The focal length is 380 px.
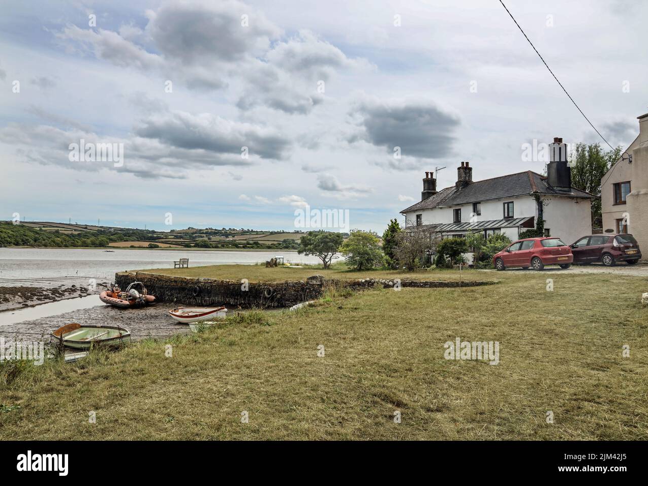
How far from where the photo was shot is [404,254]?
89.4ft

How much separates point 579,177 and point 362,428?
49.5 m

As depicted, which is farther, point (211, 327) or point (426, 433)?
point (211, 327)

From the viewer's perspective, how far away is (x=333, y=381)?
21.9 feet

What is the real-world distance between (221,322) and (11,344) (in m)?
9.39

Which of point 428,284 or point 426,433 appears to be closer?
point 426,433

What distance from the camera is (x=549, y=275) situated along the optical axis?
690 inches

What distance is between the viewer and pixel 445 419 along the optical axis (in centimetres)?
517

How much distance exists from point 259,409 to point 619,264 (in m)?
23.0

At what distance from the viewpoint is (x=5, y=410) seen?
5.83 meters

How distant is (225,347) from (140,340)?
19.2 ft

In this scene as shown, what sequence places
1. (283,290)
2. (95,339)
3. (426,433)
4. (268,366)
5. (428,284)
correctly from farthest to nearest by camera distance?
(283,290), (428,284), (95,339), (268,366), (426,433)

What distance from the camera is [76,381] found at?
730 cm

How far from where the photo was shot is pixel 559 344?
324 inches

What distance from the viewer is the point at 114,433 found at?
16.1 ft

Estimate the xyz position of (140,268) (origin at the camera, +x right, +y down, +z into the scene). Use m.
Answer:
(-27.92, 3.83, 57.74)

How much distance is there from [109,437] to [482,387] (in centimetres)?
550

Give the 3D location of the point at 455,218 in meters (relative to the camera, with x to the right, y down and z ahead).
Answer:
(13.19, -2.42, 38.45)

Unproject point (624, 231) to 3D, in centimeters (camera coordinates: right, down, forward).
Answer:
(2291, -90, 2918)

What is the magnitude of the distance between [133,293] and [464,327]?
1099 inches

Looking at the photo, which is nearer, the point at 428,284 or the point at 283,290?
the point at 428,284

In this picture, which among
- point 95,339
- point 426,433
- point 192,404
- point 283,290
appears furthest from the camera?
point 283,290

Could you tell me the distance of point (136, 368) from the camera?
7.93 m
